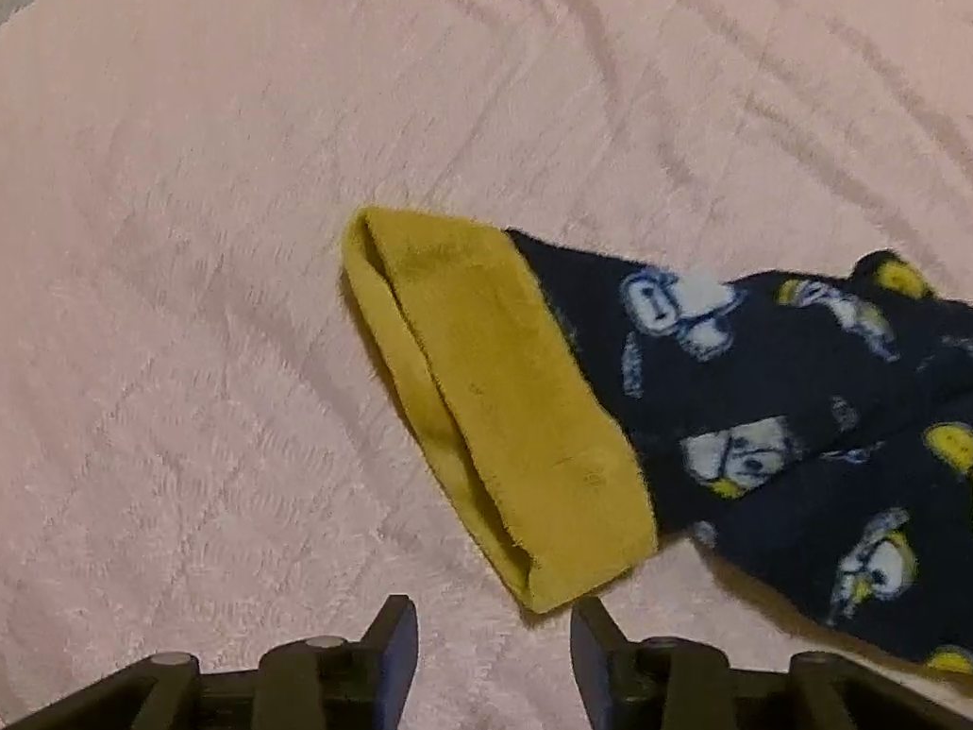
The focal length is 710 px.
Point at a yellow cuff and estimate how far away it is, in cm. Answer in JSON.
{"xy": [497, 403], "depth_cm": 27.4}
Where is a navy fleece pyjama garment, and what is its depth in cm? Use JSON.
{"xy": [885, 479], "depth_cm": 26.2}
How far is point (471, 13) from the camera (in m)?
0.36
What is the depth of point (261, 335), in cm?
30.0
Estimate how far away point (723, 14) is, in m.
0.37
